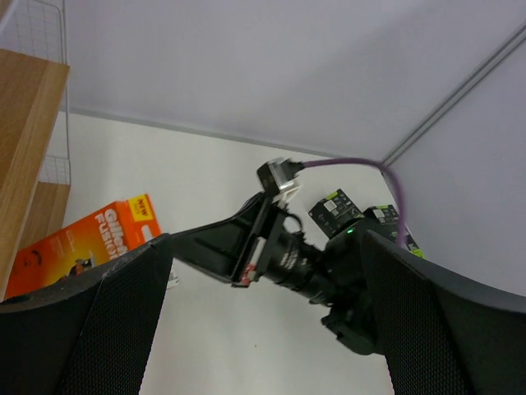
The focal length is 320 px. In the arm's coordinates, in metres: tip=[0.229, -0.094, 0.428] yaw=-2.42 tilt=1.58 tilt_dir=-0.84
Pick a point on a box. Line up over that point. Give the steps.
Box: pixel (83, 239)
Going straight down, the gripper lands at: (135, 391)
Error right in the picture ≈ -0.100 m
Error up in the picture ≈ 0.084 m
Picture right, in the arm's axes = (cos(yaw), sin(yaw)) = (cos(-2.42), sin(-2.42)) = (-0.751, -0.661)
Picture up, in the arm's axes = (-sin(yaw), cos(yaw)) = (0.661, -0.751)
Move = error right × picture right + error up × picture up = -0.100 × (-0.751, -0.661) + 0.084 × (0.661, -0.751) = (0.131, 0.003) m
New position = tip + move = (0.229, -0.094) + (0.131, 0.003) = (0.360, -0.091) m
Distance to move = √(0.131² + 0.003²) = 0.131 m
Lined up already (within 0.02 m)? 0.131 ≥ 0.02, so no
